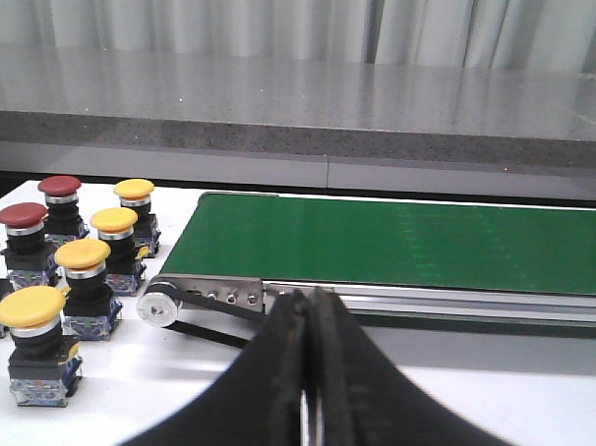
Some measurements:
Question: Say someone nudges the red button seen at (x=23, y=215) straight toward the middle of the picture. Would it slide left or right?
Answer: Right.

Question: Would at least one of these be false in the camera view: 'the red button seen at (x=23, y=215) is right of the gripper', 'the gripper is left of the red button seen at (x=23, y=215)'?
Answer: Yes.

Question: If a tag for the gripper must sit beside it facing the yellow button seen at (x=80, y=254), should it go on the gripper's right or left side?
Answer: Left.

